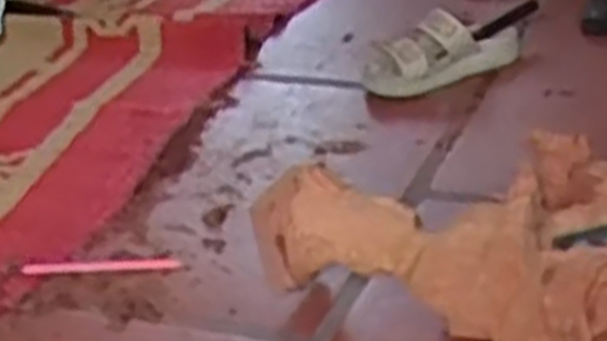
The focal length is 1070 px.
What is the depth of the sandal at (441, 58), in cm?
138.0
